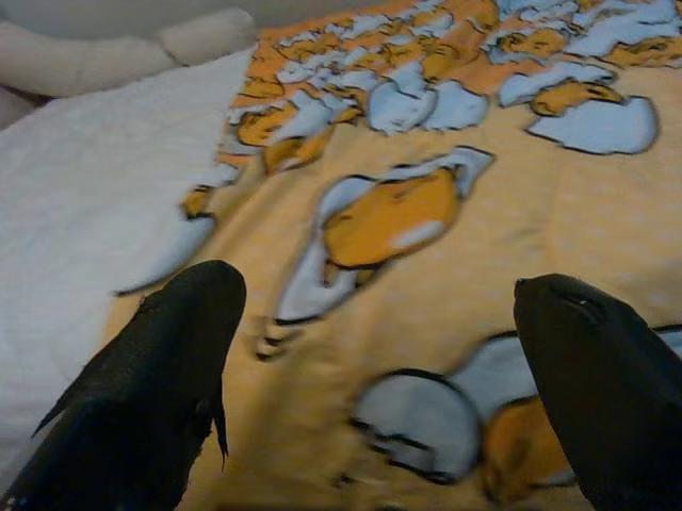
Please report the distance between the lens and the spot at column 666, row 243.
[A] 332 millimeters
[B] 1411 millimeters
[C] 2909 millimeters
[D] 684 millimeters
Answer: A
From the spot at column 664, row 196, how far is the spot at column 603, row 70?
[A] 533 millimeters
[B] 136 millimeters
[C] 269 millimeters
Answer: C
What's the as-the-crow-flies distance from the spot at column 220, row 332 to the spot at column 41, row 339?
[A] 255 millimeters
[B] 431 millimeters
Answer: B
